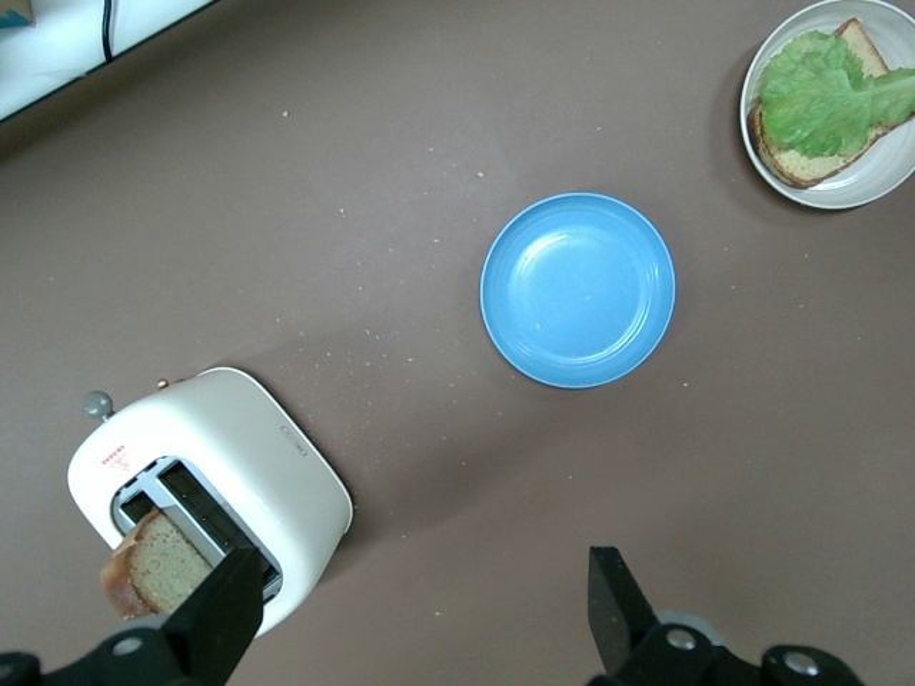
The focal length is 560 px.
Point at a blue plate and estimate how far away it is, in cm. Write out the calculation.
Pixel: (576, 285)
Edges: (577, 193), (577, 388)
Size in the image = 388 - 193 = 195 px
Actual size ~ 19.8 cm
Depth = focal length * actual size / size in the image = 560 * 19.8 / 195 = 56.9 cm
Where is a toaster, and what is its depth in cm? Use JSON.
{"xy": [208, 450], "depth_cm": 44.8}
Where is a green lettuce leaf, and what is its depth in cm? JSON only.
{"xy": [821, 100], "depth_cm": 52.6}
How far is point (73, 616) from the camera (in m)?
0.64
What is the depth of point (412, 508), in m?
0.62
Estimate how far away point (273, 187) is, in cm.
57.0
